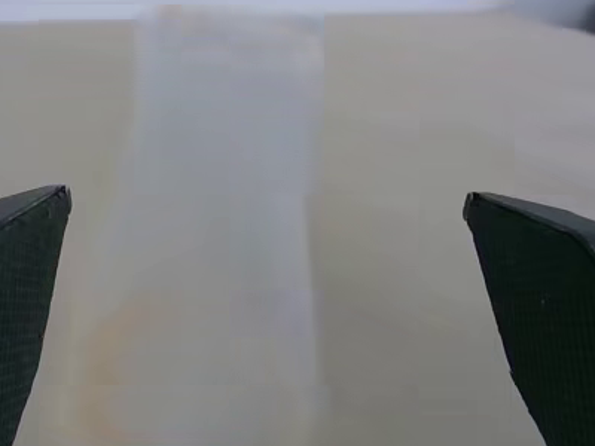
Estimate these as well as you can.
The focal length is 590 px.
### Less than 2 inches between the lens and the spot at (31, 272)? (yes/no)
No.

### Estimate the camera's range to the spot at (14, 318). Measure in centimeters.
I'd estimate 7.3 centimeters.

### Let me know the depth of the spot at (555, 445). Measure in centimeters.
8.2 centimeters, roughly.

